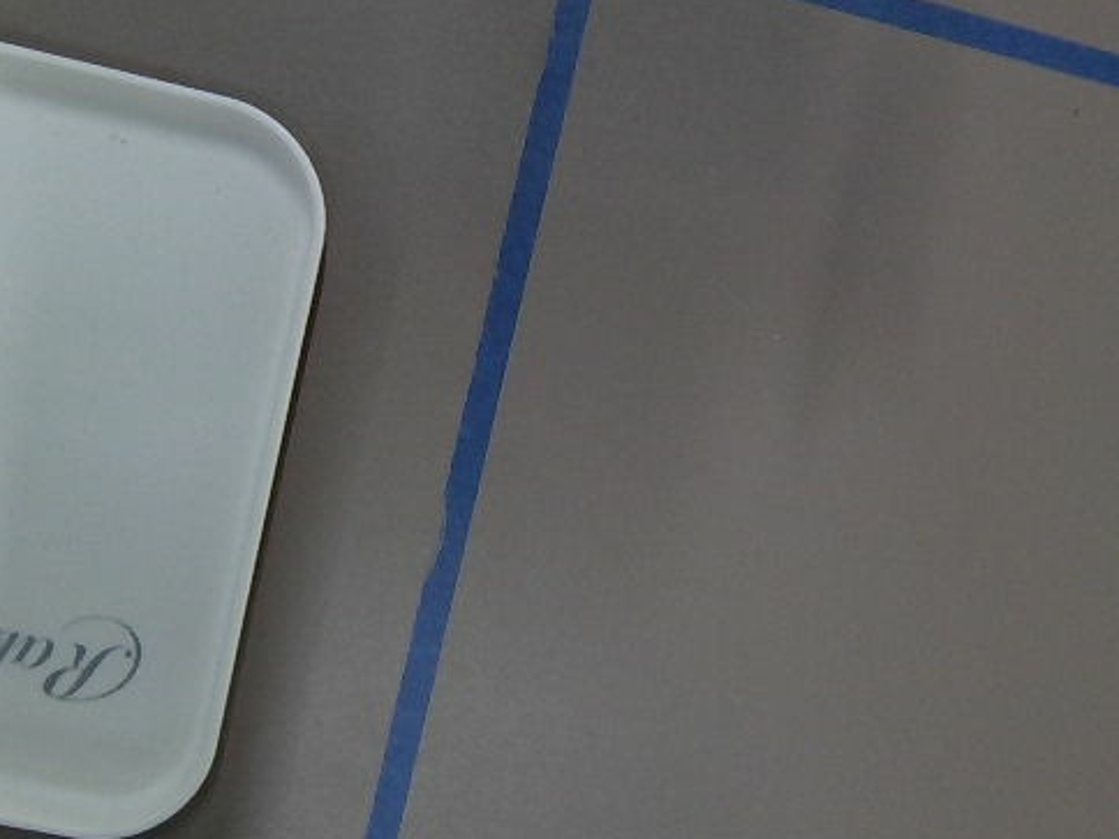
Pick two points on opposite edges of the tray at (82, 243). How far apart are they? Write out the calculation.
Actual size ≈ 23.2 cm
Edges: (83, 65), (83, 835)
Apparent size = 835 − 65 = 770 px
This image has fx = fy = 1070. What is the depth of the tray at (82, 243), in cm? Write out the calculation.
Depth = focal length × actual size / apparent size = 1070 × 23.2 / 770 = 32.2 cm
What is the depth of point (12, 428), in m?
0.318
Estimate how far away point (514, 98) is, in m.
0.327
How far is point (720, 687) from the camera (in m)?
0.347
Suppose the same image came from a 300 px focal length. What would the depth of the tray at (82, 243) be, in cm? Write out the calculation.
Depth = focal length × actual size / apparent size = 300 × 23.2 / 770 = 9.0 cm
